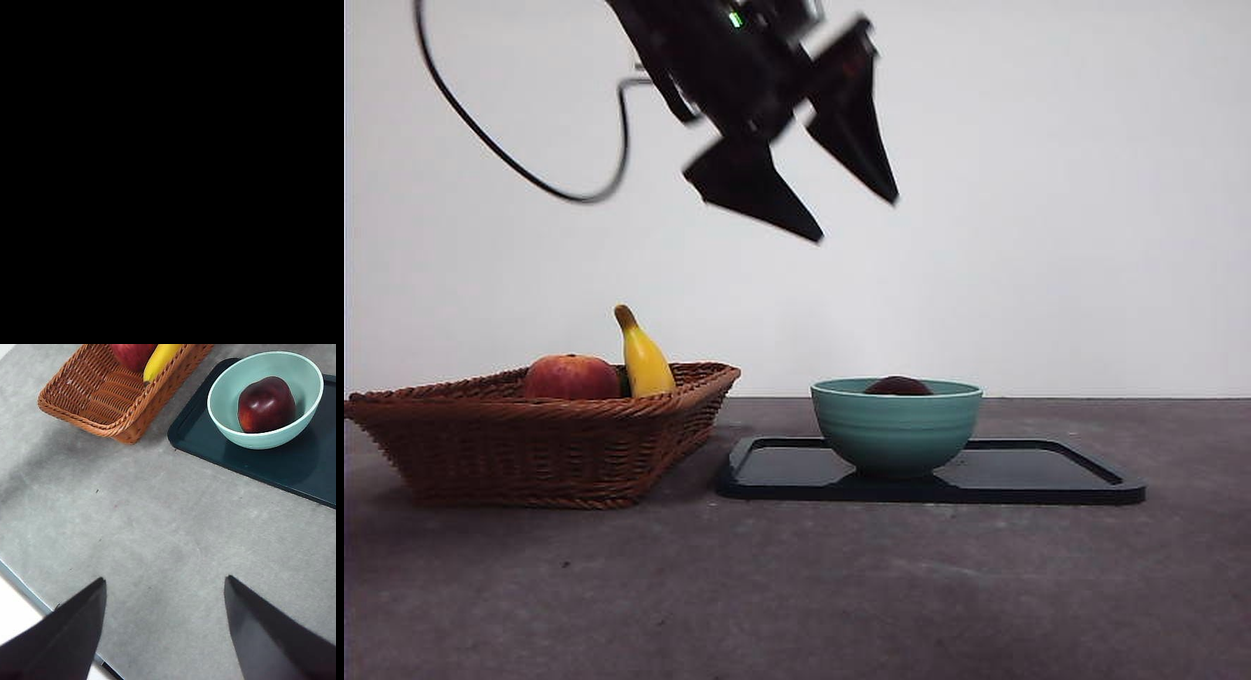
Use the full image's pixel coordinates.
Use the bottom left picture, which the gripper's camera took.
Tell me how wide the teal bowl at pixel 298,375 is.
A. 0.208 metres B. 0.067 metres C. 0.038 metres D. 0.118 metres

D. 0.118 metres

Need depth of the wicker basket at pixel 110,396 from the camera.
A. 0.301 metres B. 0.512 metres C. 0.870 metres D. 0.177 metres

B. 0.512 metres

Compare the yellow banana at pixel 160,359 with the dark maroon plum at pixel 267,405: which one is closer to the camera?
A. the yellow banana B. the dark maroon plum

B. the dark maroon plum

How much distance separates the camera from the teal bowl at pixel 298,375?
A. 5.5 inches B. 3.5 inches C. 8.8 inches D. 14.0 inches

D. 14.0 inches

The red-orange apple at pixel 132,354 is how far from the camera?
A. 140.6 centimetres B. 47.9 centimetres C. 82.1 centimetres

B. 47.9 centimetres

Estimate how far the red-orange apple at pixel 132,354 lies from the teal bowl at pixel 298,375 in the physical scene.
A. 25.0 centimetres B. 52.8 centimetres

A. 25.0 centimetres

